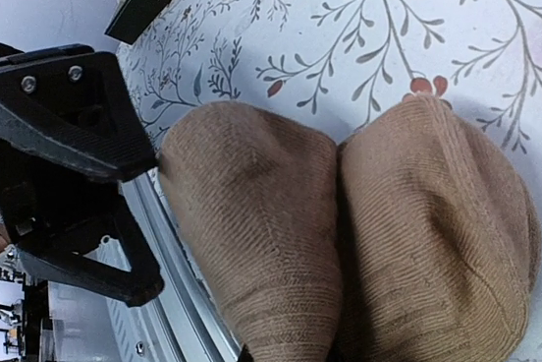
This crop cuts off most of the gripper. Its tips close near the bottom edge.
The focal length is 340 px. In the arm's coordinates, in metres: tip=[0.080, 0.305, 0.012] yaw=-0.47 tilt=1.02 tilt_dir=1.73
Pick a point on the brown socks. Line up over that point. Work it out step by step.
Brown socks: at (404, 249)
Spot straight below the gripper: (319, 343)
Error right in the image ≈ 0.041 m
Error up in the image ≈ 0.026 m
Image right, in the arm's axes = (cos(yaw), sin(yaw)) = (cos(-0.47), sin(-0.47)) = (0.892, -0.453)
Image up, in the arm's axes = (-sin(yaw), cos(yaw)) = (0.453, 0.892)
Move = error right · image right + error up · image up = 0.041 · (0.892, -0.453) + 0.026 · (0.453, 0.892) = (0.048, 0.005) m
New position = tip + move = (0.080, 0.305) + (0.048, 0.005) = (0.128, 0.310) m
Distance to move = √(0.048² + 0.005²) = 0.048 m
Lined up to begin with (within 0.02 m)? 0.048 ≥ 0.02, so no
